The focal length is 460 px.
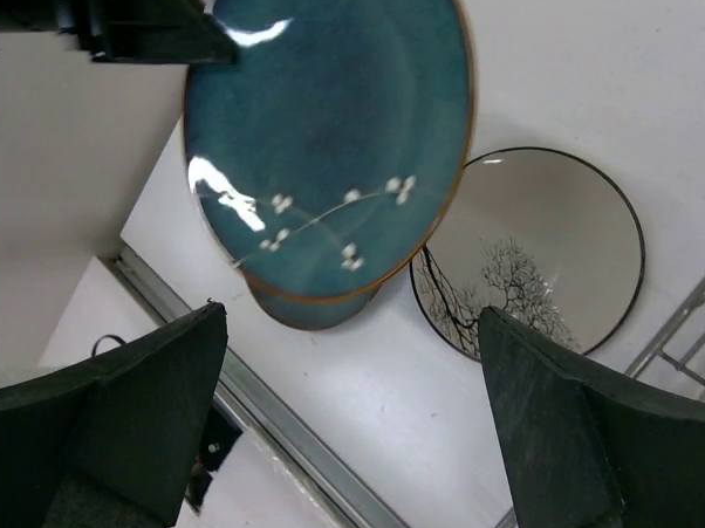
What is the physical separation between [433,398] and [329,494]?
171mm

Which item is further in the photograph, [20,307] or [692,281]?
[20,307]

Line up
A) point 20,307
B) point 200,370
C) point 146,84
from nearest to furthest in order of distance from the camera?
point 200,370
point 146,84
point 20,307

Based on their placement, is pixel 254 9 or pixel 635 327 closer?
pixel 254 9

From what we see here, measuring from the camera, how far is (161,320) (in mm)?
671

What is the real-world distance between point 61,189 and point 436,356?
56.4cm

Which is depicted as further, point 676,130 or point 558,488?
point 676,130

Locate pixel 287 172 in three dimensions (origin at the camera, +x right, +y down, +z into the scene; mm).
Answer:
(-40, -57, 288)

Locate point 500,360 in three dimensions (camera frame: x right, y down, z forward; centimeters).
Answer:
(3.9, 2.6, 12.1)

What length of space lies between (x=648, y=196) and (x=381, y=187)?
0.306 metres

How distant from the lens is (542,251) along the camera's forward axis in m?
0.439

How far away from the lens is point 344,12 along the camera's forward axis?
0.777 feet

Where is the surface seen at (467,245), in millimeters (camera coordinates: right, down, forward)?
(120, -19, 473)

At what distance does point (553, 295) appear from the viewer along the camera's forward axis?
43.0cm

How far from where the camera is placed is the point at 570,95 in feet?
1.448

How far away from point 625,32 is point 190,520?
0.750 meters

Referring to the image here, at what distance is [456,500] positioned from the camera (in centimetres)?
45.4

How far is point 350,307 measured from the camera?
1.668 ft

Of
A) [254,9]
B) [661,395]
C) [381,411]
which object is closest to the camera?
[661,395]

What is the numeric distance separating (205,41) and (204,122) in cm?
5.3

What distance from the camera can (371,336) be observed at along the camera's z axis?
1.684ft

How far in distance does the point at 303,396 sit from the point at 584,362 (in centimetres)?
48.5

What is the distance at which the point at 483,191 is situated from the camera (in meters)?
0.471
